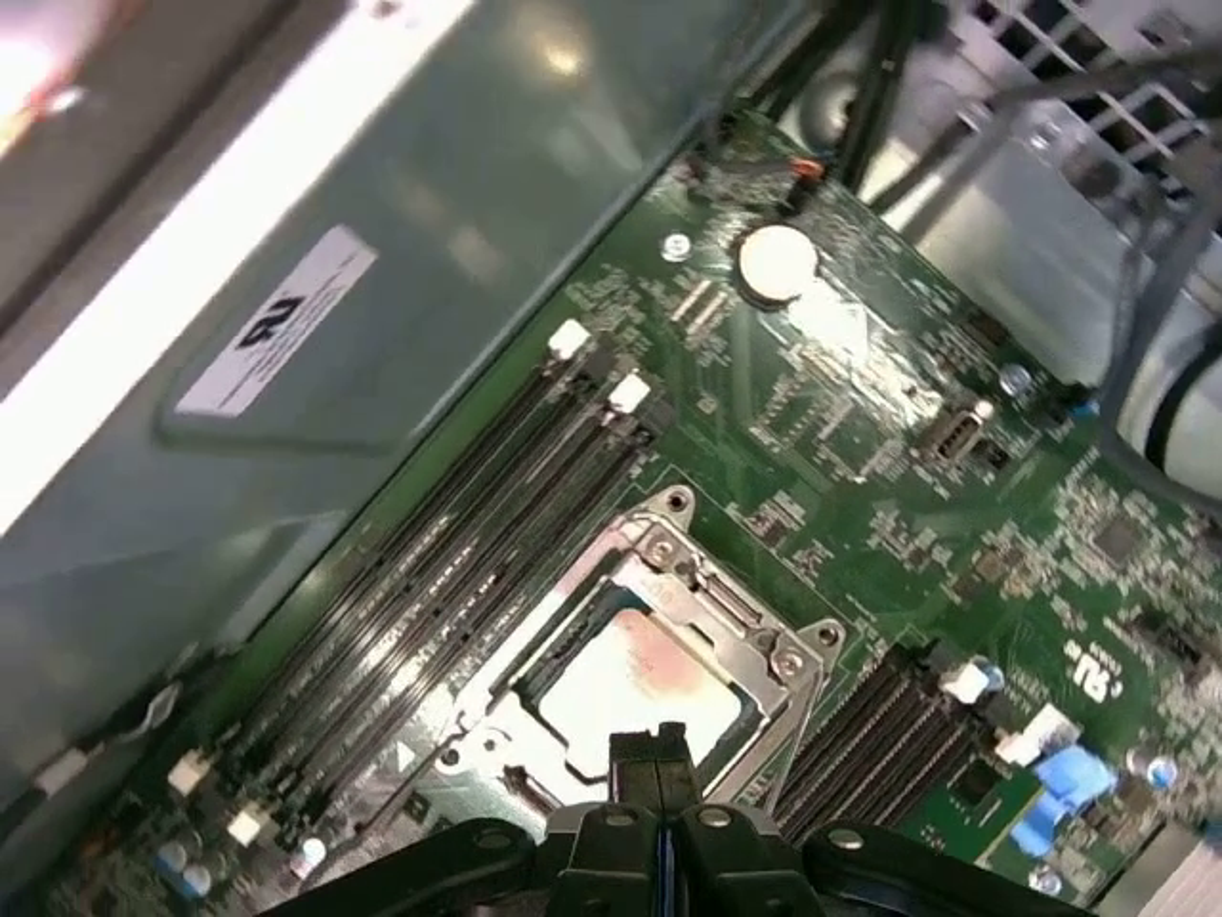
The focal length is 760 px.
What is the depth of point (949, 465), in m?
0.208
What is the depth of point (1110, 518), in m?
0.210
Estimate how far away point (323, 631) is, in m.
0.206
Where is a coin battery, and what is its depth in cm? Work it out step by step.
Position in the image: (774, 258)
Endpoints: (732, 267), (818, 267)
Apparent size = 818 - 732 = 86 px
True size ≈ 2.3 cm
Distance from the camera = focal length * true size / apparent size = 760 * 2.3 / 86 = 20.3 cm
